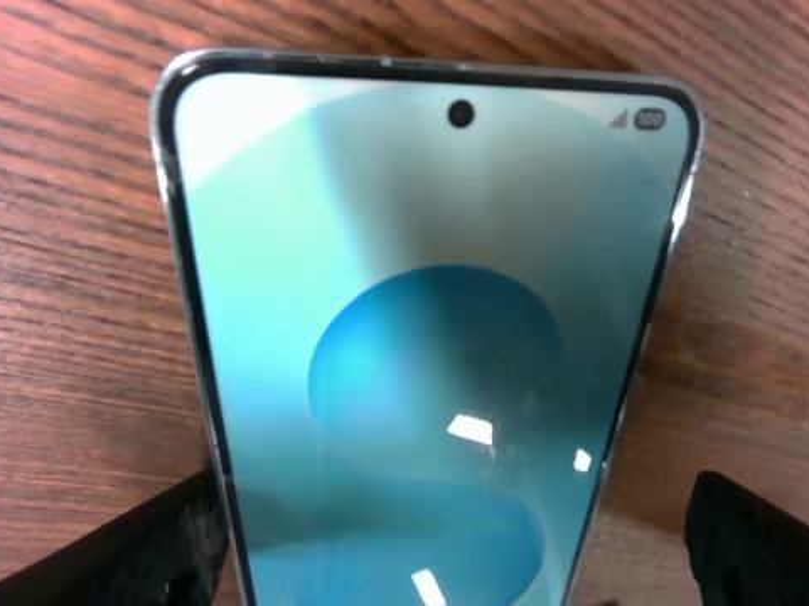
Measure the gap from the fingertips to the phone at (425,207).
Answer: approx. 0.053 m
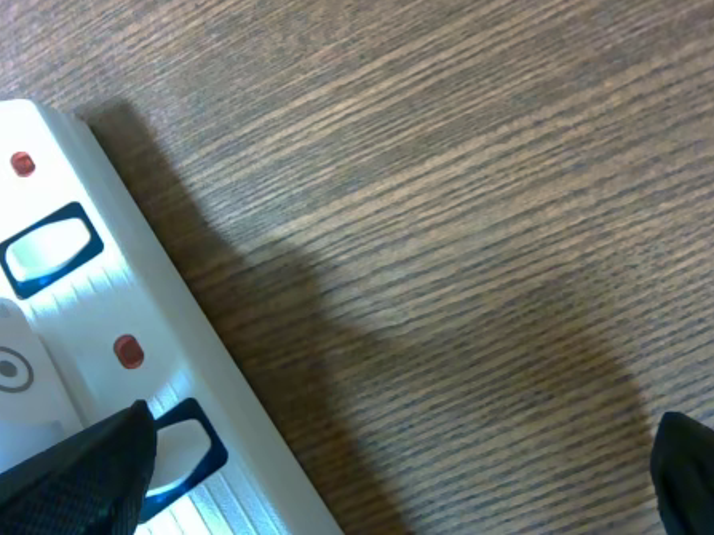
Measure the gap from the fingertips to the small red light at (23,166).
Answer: approx. 0.108 m
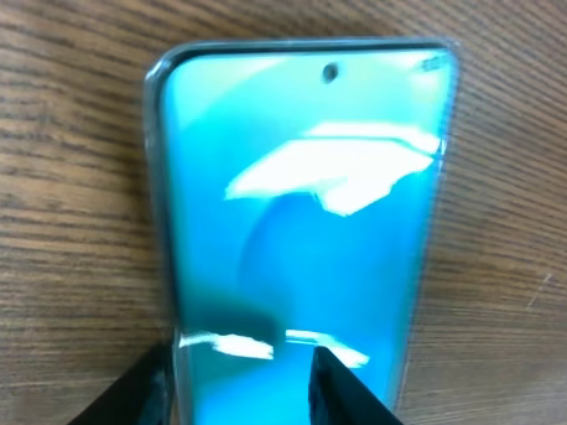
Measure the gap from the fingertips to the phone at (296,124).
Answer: approx. 0.057 m
